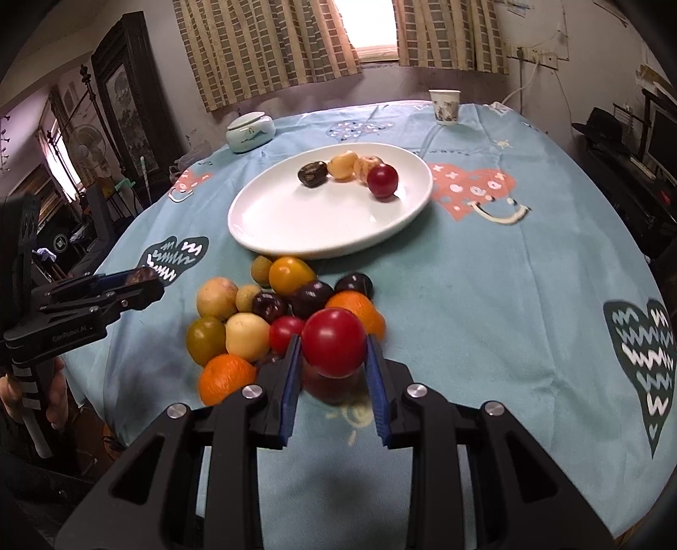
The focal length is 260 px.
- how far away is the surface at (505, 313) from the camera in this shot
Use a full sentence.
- The surface at (505, 313) sits 6.8in from the camera.
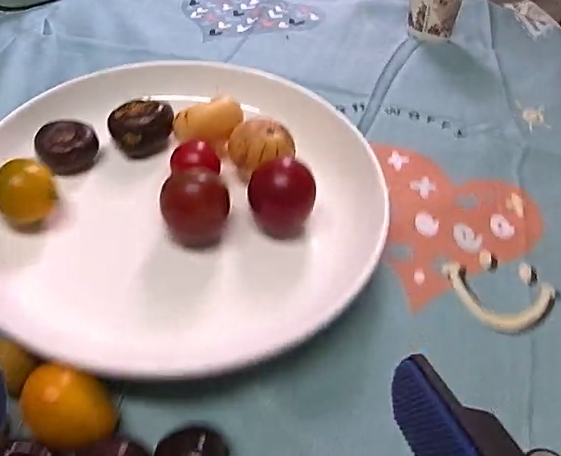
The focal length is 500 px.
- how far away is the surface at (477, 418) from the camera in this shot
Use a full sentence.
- The surface at (477, 418) sits 3.5in from the camera.
